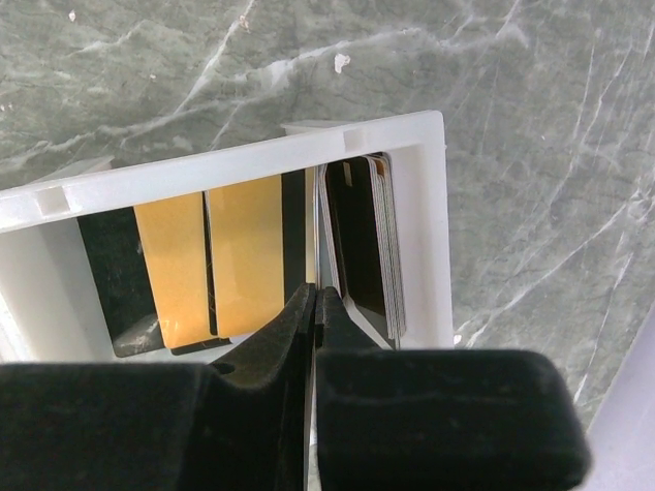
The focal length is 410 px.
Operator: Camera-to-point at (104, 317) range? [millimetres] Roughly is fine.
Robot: 196
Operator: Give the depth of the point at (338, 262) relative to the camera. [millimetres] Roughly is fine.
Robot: 221
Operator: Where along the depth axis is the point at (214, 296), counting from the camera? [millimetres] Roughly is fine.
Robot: 201
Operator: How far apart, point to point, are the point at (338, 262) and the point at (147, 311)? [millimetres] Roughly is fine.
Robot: 100
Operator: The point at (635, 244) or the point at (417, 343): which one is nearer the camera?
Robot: point at (417, 343)
